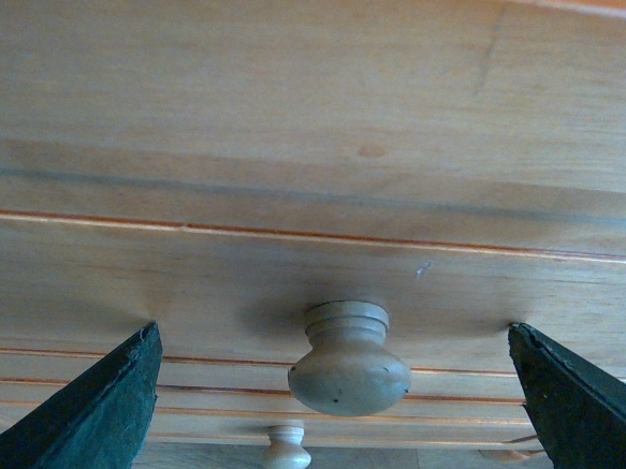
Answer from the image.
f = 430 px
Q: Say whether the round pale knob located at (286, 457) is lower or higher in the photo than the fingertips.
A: In the photo, the round pale knob located at (286, 457) appears lower than the fingertips.
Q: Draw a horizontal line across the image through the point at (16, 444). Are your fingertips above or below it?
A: The fingertips appear above the point at (16, 444) in the image.
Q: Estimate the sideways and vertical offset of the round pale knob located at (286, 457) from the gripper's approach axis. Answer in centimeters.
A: You'd move 1.2 cm left and 13.9 cm down.
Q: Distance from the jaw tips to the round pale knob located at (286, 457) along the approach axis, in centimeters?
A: Still 5.8 cm.
